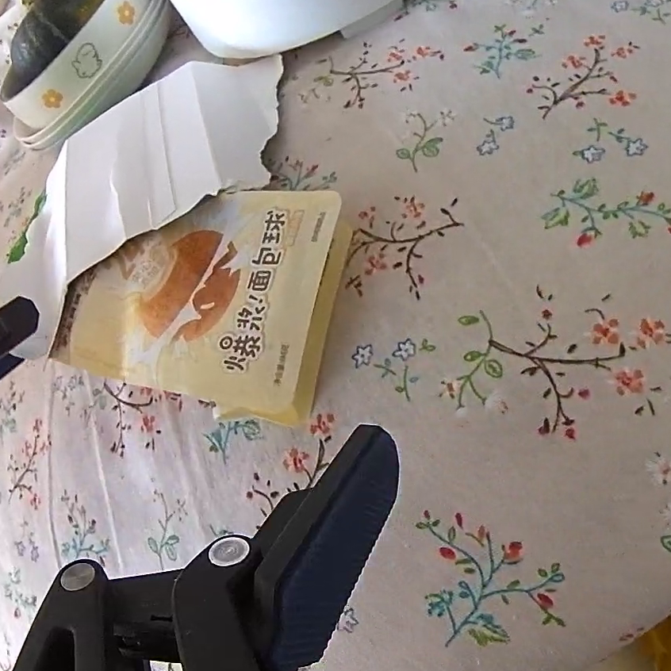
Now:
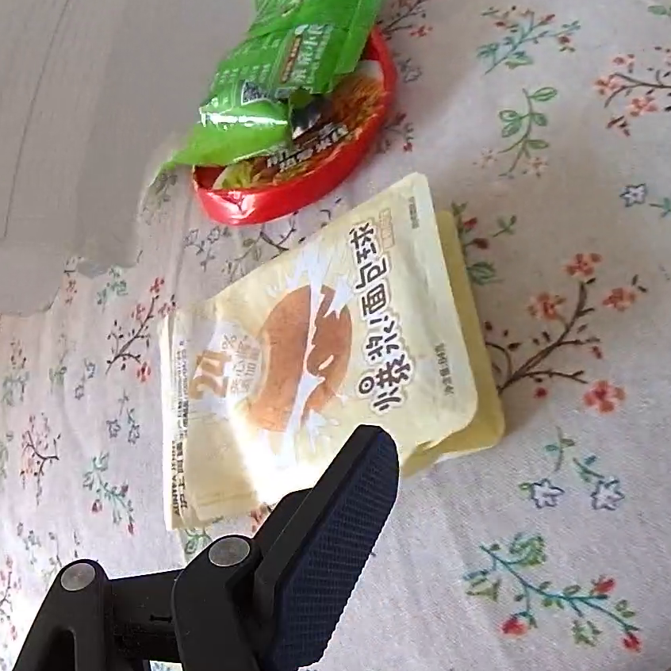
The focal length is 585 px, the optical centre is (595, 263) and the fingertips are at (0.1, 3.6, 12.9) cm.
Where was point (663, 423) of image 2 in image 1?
[382, 562]
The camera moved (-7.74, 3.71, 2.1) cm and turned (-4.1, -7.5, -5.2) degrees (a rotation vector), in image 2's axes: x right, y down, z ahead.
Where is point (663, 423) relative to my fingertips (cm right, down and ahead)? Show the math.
In image 1: (382, 562)
Lens distortion: too large to triangulate
Estimated depth ~ 16.5 cm
Right of the camera ~ 2.0 cm
Down from the camera ~ 4.7 cm
Offset = (right, down, depth) - fingertips = (2.0, 4.7, 16.5) - (0.1, 3.6, 12.9) = (1.9, 1.1, 3.6) cm
If I closed now, would that point be between the fingertips? no
